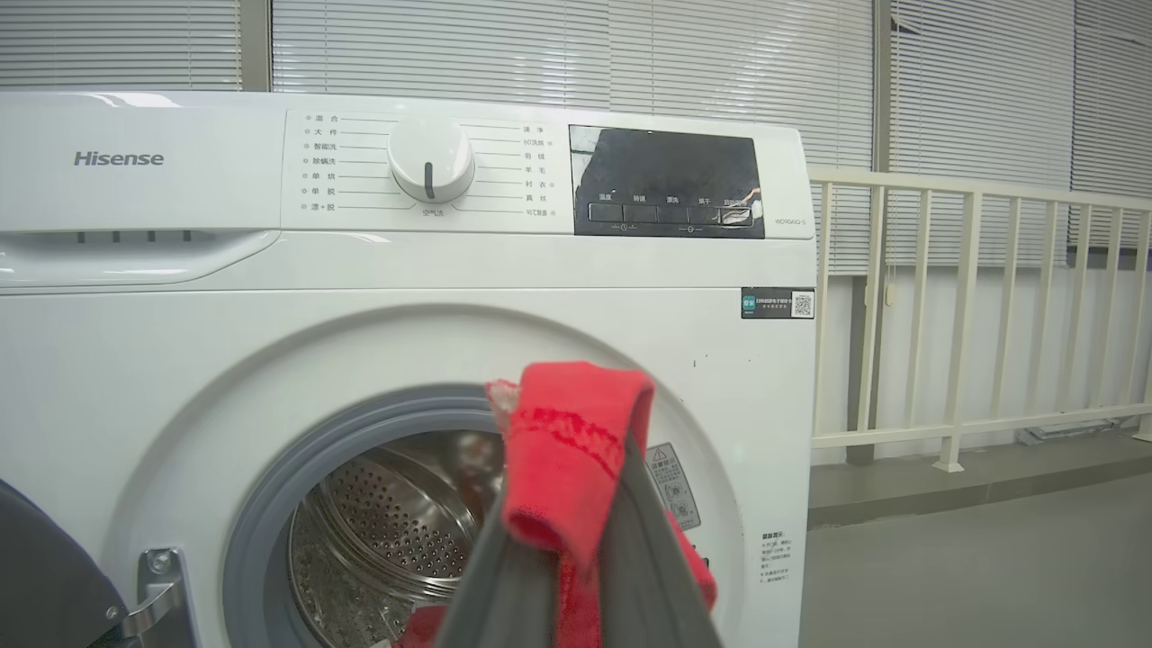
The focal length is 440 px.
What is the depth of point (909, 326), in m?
1.505
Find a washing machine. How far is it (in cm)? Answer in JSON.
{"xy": [298, 259], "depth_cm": 28.1}
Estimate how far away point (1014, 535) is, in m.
1.212
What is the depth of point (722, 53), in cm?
130.6
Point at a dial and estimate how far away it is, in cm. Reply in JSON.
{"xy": [429, 147], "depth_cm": 28.0}
